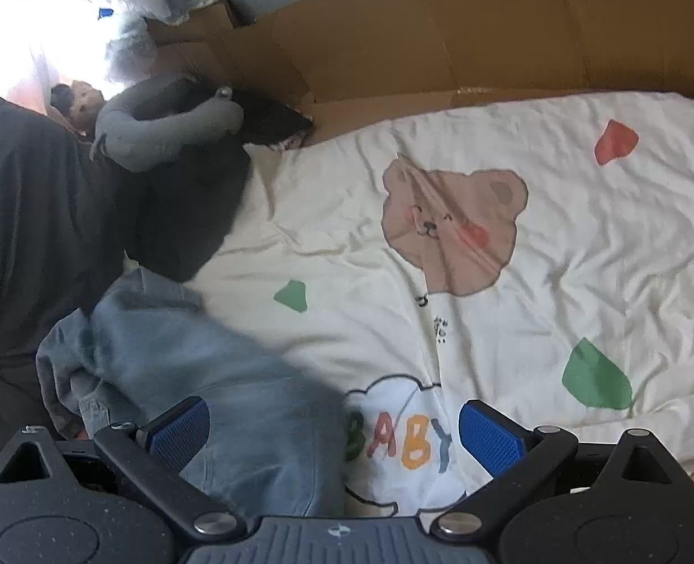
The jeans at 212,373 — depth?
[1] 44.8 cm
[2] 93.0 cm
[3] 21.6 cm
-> 1
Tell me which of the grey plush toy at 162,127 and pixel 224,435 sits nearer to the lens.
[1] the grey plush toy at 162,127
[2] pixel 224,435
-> 2
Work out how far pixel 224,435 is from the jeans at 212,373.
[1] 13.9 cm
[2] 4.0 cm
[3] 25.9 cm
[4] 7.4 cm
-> 4
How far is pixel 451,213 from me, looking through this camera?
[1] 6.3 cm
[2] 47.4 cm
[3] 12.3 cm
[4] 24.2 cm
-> 2
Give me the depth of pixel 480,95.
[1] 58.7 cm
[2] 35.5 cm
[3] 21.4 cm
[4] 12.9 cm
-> 1
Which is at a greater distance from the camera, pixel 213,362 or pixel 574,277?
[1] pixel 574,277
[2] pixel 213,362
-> 2
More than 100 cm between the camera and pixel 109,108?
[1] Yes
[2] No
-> 2
